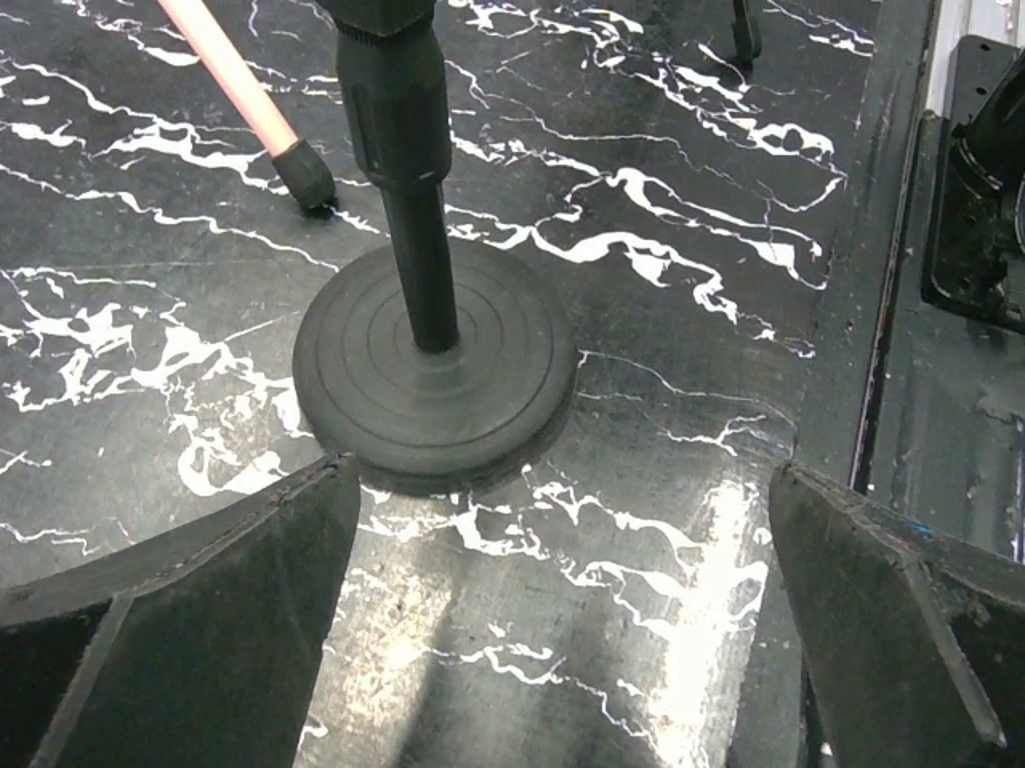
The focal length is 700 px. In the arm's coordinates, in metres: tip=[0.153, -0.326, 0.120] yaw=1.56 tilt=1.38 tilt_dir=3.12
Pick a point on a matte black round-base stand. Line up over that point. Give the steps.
Matte black round-base stand: at (433, 351)
Spot straight below the gripper: (538, 586)
Error right in the picture ~ -0.042 m
Error up in the picture ~ 0.080 m
Picture right, in the arm's axes = (cos(yaw), sin(yaw)) = (cos(1.56), sin(1.56)) = (0.011, 1.000)
Picture up, in the arm's axes = (-sin(yaw), cos(yaw)) = (-1.000, 0.011)
Move = error right * picture right + error up * picture up = -0.042 * (0.011, 1.000) + 0.080 * (-1.000, 0.011) = (-0.080, -0.041) m
New position = tip + move = (0.153, -0.326) + (-0.080, -0.041) = (0.073, -0.367) m
Length of the move = sqrt((-0.080)**2 + (-0.041)**2) = 0.090 m
Lined up before moving (within 0.02 m)? 0.090 >= 0.02, so no
